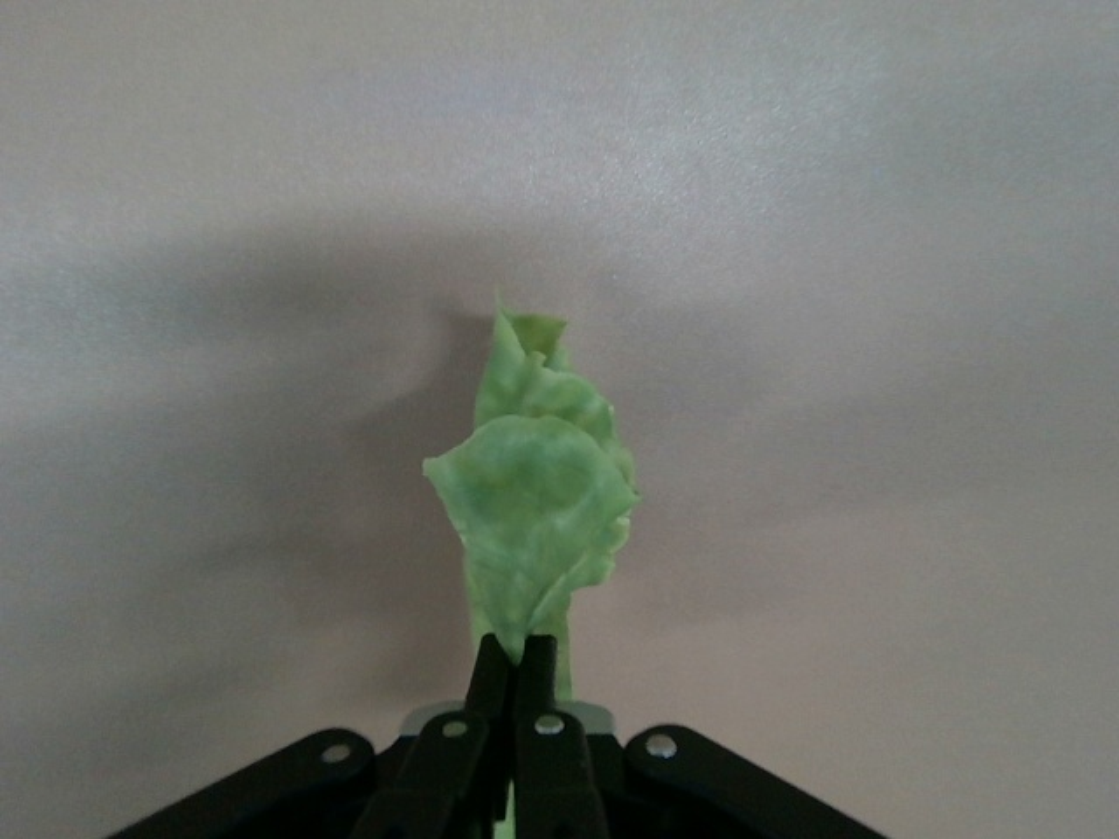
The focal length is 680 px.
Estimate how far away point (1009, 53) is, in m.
0.195
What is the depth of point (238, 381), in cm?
20.3
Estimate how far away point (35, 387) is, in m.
0.199
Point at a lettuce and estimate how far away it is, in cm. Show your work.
Position in the image: (537, 493)
Edge pixels: (475, 640), (571, 371)
Apparent size = √((571 - 475)² + (640 - 371)²) = 286 px
Real size ≈ 6.8 cm
Depth = focal length × real size / apparent size = 680 × 6.8 / 286 = 16.2 cm
